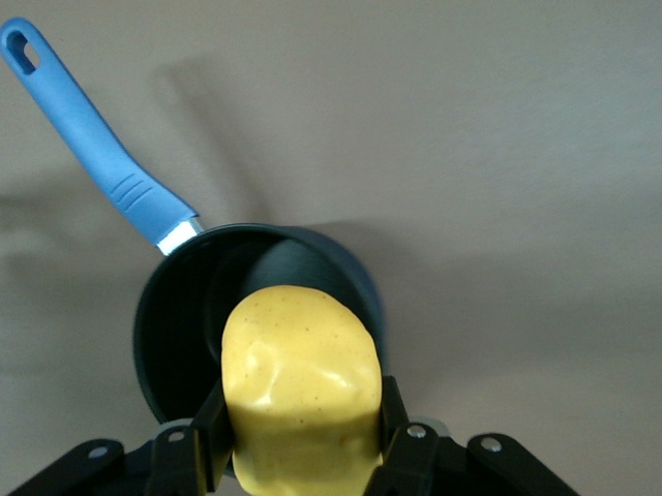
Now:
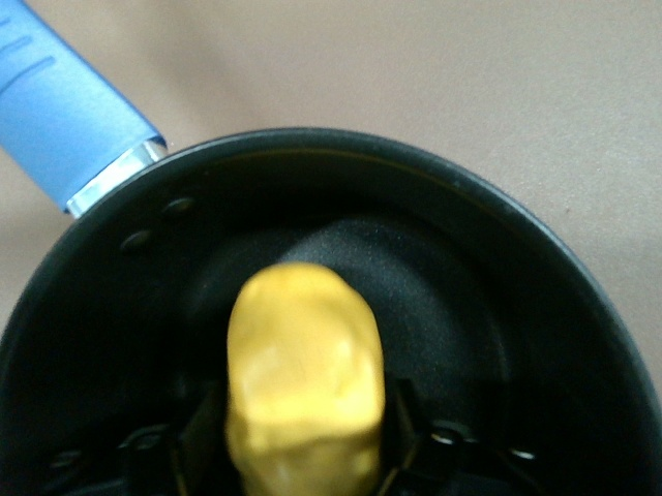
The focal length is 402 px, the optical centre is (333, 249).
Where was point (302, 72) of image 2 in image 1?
[268, 149]
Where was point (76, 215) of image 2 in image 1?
[162, 249]
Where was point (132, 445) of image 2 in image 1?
on the gripper
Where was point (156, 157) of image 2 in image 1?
[194, 223]
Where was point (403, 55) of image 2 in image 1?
[324, 141]
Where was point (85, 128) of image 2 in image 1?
[165, 215]
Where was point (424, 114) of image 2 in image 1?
[335, 176]
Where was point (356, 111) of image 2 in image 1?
[298, 173]
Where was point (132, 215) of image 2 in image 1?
[187, 252]
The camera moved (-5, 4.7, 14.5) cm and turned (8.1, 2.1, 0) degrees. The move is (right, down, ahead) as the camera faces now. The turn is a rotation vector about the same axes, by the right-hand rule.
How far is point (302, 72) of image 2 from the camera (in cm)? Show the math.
In image 1: (268, 149)
Lens distortion: small
With the camera's turn undone = (268, 149) rotated by (-8.1, -2.1, 0) degrees = (255, 207)
Parallax in y = 207 − 72 = 135 px
Pixels from centre = 207 − 249 = -42 px
Depth = (focal length × move down − pixels from centre × move ahead) ÷ parallax = (402 × 4.7 − (-42) × 14.5) ÷ 135 = (1889.4 − (-609)) ÷ 135 = 2498.4 ÷ 135 = 18.5 cm
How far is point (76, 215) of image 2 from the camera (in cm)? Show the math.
In image 1: (162, 249)
Lens distortion: small
With the camera's turn undone = (162, 249) rotated by (-8.1, -2.1, 0) degrees = (142, 307)
Parallax in y = 307 − 215 = 92 px
Pixels from centre = 307 − 249 = 58 px
Depth = (focal length × move down − pixels from centre × move ahead) ÷ parallax = (402 × 4.7 − 58 × 14.5) ÷ 92 = (1889.4 − 841) ÷ 92 = 1048.4 ÷ 92 = 11.4 cm
